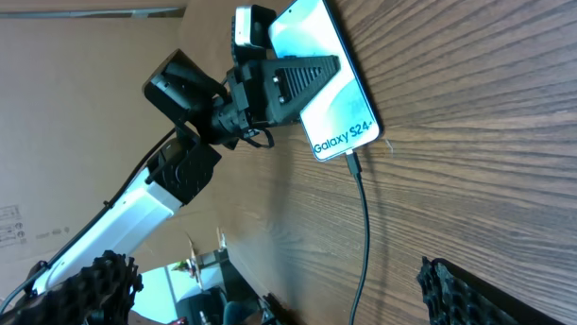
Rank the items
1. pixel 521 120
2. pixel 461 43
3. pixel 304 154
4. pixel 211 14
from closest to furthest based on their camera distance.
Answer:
pixel 521 120 → pixel 461 43 → pixel 304 154 → pixel 211 14

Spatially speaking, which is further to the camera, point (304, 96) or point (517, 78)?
point (304, 96)

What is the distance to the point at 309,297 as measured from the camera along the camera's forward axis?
514 millimetres

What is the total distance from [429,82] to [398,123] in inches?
1.76

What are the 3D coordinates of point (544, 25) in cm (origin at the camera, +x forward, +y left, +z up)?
(15.8, -13.1, 7.0)

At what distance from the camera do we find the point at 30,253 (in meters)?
0.82

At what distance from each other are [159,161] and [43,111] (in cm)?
74.0

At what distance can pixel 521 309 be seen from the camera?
0.06m

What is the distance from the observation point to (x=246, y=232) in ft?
2.54

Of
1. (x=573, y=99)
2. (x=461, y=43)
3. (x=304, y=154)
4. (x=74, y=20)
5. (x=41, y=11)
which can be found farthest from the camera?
(x=74, y=20)

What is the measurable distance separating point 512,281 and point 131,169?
0.98 meters

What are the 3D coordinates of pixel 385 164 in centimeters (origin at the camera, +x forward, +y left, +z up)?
(28.3, -8.9, -0.2)

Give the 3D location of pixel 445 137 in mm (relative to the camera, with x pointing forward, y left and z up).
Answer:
(223, -114, 18)

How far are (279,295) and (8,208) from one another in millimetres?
763

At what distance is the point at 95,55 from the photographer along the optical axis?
912 mm

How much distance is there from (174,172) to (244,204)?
0.40 meters

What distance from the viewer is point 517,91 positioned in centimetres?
17.5

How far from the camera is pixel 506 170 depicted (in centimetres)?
19.0

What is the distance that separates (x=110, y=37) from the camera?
3.051 ft

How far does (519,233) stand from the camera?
0.630 ft

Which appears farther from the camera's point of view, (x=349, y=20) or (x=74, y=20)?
(x=74, y=20)

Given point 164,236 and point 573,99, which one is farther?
point 164,236

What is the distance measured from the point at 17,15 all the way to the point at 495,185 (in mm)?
1153
